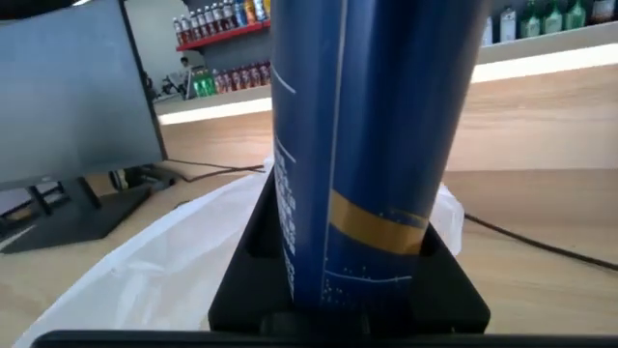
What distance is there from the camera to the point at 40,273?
0.475 m

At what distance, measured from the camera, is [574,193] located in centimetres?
34.8

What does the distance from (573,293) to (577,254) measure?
0.154ft

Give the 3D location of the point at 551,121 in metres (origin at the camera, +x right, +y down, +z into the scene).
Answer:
(0.286, -0.064, 0.368)

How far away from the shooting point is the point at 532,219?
12.90 inches

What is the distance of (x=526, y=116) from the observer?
0.375 meters

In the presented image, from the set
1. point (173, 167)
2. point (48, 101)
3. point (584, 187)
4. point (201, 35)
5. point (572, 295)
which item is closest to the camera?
point (572, 295)

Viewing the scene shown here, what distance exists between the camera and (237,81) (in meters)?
2.061

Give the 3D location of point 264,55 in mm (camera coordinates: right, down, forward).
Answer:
(-306, -820, 2159)

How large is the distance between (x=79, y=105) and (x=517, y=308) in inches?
24.08

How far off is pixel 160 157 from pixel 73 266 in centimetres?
20.6

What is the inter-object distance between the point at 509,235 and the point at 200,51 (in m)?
2.384

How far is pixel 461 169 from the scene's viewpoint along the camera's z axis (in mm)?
445

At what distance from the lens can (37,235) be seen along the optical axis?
1.921ft

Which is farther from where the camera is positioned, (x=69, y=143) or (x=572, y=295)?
(x=69, y=143)

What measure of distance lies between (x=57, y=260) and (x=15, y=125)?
0.242 meters

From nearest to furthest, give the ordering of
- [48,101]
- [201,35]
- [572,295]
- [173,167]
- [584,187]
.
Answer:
[572,295] < [584,187] < [48,101] < [173,167] < [201,35]

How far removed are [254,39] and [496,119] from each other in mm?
2000

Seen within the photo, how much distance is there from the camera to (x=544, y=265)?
0.275 metres

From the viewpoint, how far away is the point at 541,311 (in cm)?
23.8

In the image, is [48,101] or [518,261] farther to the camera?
[48,101]

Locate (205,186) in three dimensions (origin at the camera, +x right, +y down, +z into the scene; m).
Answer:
(-0.203, 0.021, 0.619)

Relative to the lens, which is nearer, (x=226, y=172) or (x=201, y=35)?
(x=226, y=172)
